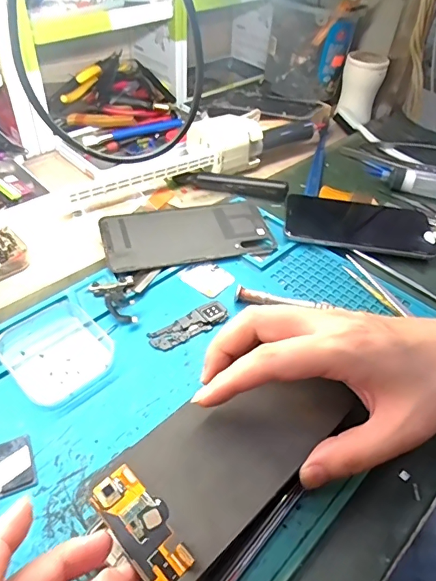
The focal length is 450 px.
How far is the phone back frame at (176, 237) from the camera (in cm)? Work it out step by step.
Opposite edges: (102, 246), (265, 224)
Real span: about 15.0 cm
Span in pixels = sqrt((265 - 102)^2 + (246 - 224)^2) = 164 px
Distance from the camera = focal length * real span / span in pixels = 450 * 15.0 / 164 = 41.2 cm
